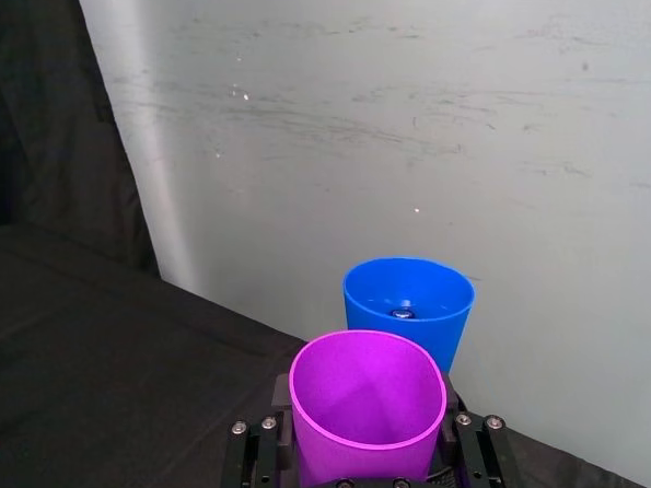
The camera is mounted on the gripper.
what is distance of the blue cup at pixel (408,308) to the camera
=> 23.6 centimeters
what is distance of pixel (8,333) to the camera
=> 46.4 centimeters
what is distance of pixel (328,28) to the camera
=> 61.1 centimeters
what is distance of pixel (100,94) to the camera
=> 79.0 centimeters
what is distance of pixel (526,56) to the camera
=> 49.4 centimeters
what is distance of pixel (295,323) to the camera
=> 92.2 centimeters
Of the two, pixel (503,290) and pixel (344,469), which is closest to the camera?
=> Pixel (344,469)
